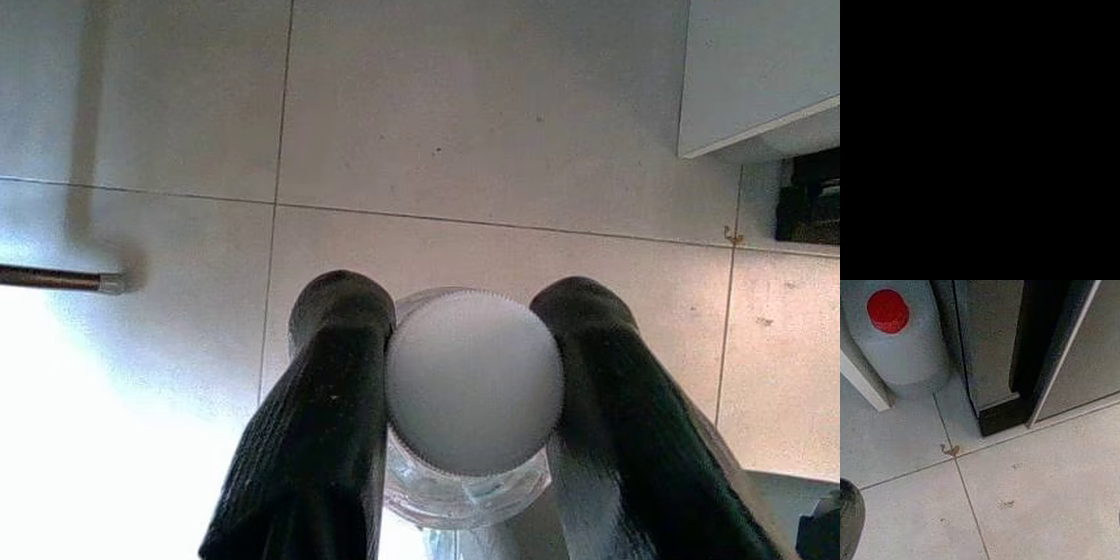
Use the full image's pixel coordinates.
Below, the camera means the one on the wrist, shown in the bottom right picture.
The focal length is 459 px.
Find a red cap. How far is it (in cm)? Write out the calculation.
Position in the image: (889, 310)
Endpoints: (875, 291), (901, 330)
Size in pixels = sqrt((901 - 875)^2 + (330 - 291)^2) = 47 px
True size ≈ 4.9 cm
Depth = focal length * true size / size in pixels = 459 * 4.9 / 47 = 47.9 cm
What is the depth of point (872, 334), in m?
0.523
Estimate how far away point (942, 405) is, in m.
0.697
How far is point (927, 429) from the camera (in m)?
0.695
